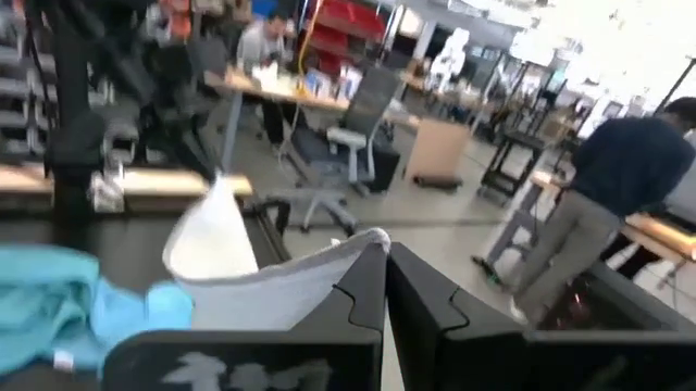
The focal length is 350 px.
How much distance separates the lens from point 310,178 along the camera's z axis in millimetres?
2588

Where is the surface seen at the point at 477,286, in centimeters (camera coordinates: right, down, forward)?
(94.3, 64.4, 255.5)

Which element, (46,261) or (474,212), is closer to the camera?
(46,261)

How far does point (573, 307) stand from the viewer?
215.2 centimetres

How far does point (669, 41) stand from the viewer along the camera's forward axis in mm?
3842

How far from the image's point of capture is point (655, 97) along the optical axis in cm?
404.5

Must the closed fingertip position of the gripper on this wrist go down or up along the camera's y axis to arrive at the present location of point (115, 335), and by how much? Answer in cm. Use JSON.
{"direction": "down", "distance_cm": 16.8}

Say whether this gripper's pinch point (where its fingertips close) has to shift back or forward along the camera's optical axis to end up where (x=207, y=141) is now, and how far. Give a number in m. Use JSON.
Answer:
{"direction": "forward", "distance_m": 0.262}

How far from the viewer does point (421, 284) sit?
0.248 ft

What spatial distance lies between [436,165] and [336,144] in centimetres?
167.8

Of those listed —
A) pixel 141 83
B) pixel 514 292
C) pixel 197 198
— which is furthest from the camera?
pixel 514 292

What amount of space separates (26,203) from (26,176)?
0.360ft

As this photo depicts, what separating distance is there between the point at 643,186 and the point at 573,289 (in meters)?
0.749

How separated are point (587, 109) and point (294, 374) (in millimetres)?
5435

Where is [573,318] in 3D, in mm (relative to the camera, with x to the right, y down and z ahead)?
(1390, 747, 2151)

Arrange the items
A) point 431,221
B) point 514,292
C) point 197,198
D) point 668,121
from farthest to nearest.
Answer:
point 431,221
point 514,292
point 668,121
point 197,198

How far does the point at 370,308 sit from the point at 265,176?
292.5 centimetres

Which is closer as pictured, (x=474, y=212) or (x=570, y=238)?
(x=570, y=238)

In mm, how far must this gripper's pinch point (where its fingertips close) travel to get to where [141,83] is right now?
322

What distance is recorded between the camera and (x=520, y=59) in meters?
4.553

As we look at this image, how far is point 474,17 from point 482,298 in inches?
145.91

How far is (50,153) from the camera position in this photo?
22.96 inches

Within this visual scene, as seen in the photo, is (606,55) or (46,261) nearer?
(46,261)

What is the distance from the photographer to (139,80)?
12.77 inches

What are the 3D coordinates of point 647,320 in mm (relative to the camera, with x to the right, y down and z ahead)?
(1596, 657, 1857)

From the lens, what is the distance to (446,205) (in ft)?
11.976

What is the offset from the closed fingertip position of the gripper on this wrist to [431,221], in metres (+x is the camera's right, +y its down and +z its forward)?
(0.746, 0.193, 3.113)
